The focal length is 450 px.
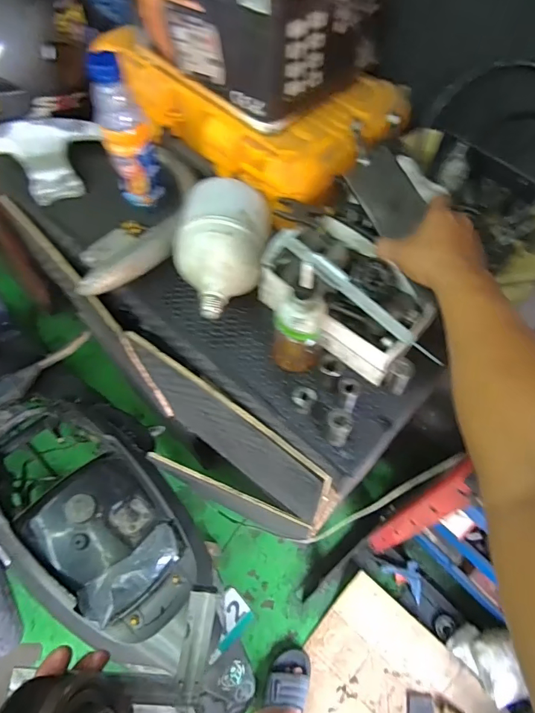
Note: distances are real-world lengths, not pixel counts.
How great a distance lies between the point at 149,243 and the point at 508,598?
0.584 m

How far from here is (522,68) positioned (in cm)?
61.2

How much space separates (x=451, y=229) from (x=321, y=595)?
1.169 meters

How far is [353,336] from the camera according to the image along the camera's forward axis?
22.94 inches

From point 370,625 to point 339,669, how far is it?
14.0 centimetres

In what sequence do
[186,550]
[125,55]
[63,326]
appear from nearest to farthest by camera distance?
[125,55]
[186,550]
[63,326]

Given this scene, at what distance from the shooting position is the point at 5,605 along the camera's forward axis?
1.000m

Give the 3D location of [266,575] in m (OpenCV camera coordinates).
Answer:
(0.003, 0.661, 1.320)

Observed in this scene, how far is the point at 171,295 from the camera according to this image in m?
0.667

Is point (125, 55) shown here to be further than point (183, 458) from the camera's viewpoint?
No

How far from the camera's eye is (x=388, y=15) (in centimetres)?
69.8

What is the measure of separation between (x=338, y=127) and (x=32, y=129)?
488mm

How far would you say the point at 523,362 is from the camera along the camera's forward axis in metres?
0.324

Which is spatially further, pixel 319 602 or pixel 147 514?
pixel 319 602

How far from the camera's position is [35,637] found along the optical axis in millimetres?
1295

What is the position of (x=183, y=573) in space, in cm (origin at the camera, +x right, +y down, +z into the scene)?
(-15.0, 40.4, 82.7)

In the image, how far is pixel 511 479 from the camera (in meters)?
0.297

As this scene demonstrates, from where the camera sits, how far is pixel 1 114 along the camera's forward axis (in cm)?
76.2

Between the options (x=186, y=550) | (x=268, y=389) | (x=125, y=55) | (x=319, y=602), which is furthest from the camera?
(x=319, y=602)

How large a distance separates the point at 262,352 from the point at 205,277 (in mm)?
130

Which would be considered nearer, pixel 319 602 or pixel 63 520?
pixel 63 520

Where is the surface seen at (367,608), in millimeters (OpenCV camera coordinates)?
(290, 725, 1229)

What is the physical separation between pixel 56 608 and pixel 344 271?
0.778 meters
